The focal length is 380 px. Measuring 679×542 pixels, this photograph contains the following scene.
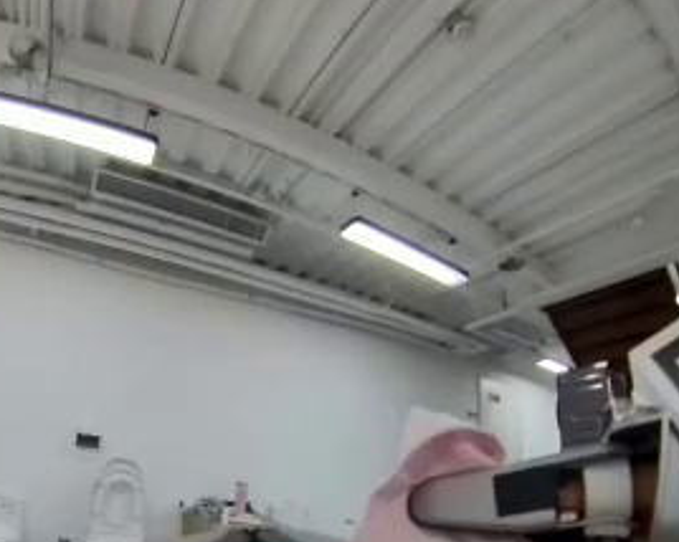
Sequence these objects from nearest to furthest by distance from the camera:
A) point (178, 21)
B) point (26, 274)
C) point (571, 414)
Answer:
point (178, 21) < point (26, 274) < point (571, 414)

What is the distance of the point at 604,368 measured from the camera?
3.030 meters

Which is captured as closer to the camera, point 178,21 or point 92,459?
point 178,21

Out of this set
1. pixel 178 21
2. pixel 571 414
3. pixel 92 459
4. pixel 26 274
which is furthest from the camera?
pixel 571 414

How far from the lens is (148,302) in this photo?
2757 millimetres

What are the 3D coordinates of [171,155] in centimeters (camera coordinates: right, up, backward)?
(-104.7, 77.8, -229.9)

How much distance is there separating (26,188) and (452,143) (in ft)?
9.139

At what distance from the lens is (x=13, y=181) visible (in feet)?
6.853

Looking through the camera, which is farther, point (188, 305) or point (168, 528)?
point (188, 305)

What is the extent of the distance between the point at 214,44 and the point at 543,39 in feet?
5.001

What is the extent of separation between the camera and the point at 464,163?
2.427 m

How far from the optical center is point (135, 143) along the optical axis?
174.3 centimetres

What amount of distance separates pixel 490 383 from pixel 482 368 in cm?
23.5

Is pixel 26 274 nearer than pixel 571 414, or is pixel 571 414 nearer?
pixel 26 274

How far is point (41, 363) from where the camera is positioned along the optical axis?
2.093m

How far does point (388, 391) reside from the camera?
3891mm

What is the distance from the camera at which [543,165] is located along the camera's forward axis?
2395mm

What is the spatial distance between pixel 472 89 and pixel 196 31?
137.2 centimetres

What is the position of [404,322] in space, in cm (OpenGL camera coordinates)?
(64.8, -50.3, -381.5)

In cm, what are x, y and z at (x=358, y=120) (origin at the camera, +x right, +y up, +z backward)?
(12.1, 84.2, -215.1)

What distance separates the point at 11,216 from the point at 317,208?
7.171 feet

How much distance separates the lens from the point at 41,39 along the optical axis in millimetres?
1253

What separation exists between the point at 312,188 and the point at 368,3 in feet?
4.201
